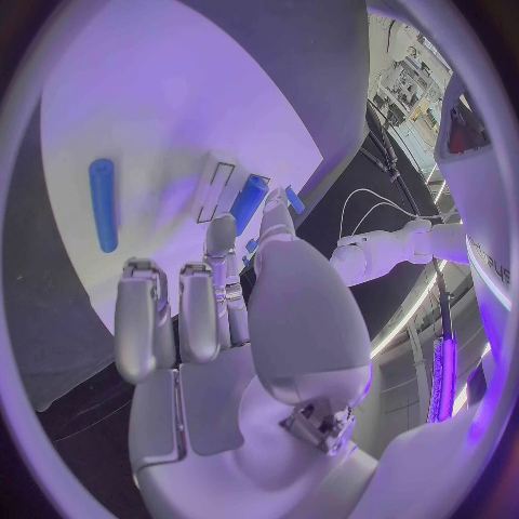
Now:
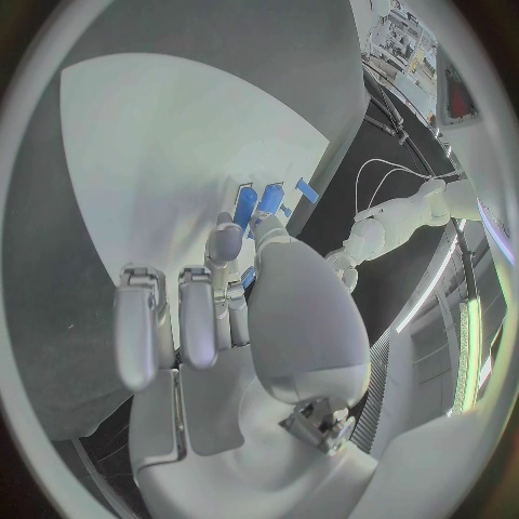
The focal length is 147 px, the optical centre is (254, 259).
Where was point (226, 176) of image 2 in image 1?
[206, 151]
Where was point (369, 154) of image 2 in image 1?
[359, 184]
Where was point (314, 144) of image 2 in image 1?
[307, 154]
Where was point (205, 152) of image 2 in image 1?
[187, 114]
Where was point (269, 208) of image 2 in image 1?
[251, 202]
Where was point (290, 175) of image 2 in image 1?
[278, 178]
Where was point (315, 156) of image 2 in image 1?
[307, 168]
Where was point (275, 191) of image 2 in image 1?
[259, 185]
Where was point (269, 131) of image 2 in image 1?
[263, 118]
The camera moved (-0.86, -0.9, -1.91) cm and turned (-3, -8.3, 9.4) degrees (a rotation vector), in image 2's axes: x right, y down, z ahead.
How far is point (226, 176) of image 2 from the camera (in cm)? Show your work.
Match in image 1: (206, 151)
Lens distortion: too large to triangulate
Depth ≈ 12.1 cm
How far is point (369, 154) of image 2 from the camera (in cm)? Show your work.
Match in image 1: (359, 184)
Lens distortion: too large to triangulate
Depth ≈ 48.3 cm
